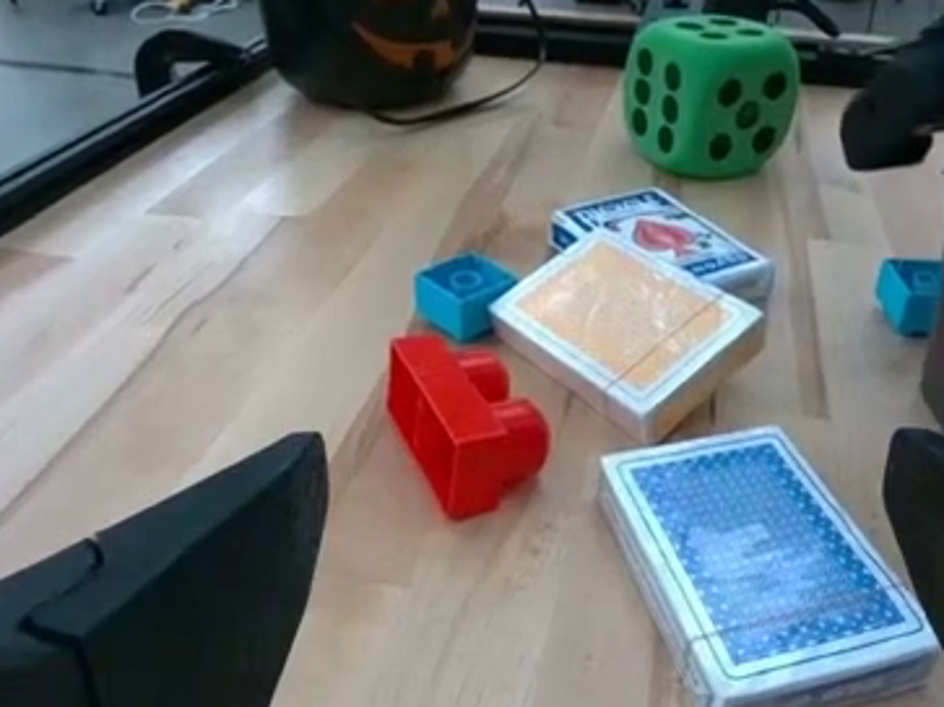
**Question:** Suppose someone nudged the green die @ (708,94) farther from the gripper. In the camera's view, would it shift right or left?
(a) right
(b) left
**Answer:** a

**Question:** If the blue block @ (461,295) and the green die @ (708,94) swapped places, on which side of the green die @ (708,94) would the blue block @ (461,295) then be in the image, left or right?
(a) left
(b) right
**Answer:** b

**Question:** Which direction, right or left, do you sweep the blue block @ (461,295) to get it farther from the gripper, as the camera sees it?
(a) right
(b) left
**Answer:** b

